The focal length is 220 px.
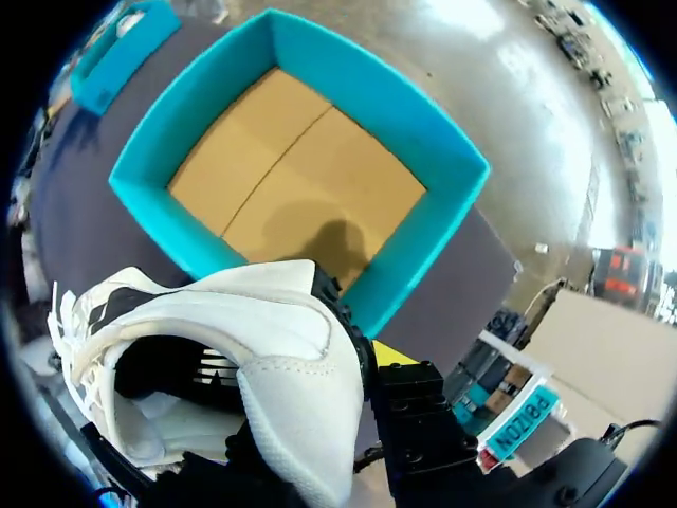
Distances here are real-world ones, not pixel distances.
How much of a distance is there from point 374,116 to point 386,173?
3.62 inches

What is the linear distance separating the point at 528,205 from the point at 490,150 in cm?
58.5

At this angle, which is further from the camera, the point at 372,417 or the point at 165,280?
the point at 372,417

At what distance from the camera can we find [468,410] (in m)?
0.907

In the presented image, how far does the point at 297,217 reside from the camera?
314mm

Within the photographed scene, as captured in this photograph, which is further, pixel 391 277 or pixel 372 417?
pixel 372 417

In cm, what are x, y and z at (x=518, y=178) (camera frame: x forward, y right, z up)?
(132.7, 131.9, 65.3)

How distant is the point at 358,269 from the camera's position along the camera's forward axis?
343 mm

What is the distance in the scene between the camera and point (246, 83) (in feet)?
0.805

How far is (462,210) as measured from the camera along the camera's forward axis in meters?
0.216

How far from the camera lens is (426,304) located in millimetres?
387

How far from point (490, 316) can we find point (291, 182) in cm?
48.9

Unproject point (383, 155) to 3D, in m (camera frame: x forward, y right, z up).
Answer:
(0.322, 0.047, 0.166)

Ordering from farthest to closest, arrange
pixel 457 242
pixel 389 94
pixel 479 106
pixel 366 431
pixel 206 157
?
pixel 479 106
pixel 366 431
pixel 457 242
pixel 206 157
pixel 389 94

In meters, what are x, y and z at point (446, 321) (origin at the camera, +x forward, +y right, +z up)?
(0.403, 0.185, -0.121)

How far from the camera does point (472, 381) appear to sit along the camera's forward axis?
1.022 meters

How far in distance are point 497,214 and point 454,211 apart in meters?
1.450

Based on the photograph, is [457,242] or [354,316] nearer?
[354,316]

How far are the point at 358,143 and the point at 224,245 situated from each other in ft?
0.830

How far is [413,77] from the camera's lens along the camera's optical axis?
1.066 meters

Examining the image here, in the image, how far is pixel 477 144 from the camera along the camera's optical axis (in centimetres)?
121.7

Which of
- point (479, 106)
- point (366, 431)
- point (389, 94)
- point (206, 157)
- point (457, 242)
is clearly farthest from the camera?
point (479, 106)

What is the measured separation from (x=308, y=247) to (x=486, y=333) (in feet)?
4.310
